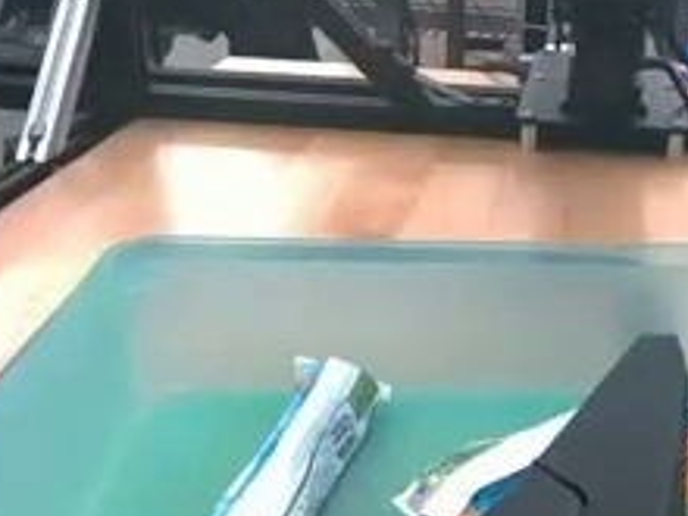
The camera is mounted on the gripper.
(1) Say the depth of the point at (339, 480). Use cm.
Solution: 39 cm
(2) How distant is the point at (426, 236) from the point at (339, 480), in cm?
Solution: 23 cm
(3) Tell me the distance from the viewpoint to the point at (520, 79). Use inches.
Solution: 32 in
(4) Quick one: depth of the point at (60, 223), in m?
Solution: 0.64 m
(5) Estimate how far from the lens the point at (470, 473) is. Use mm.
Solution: 352 mm
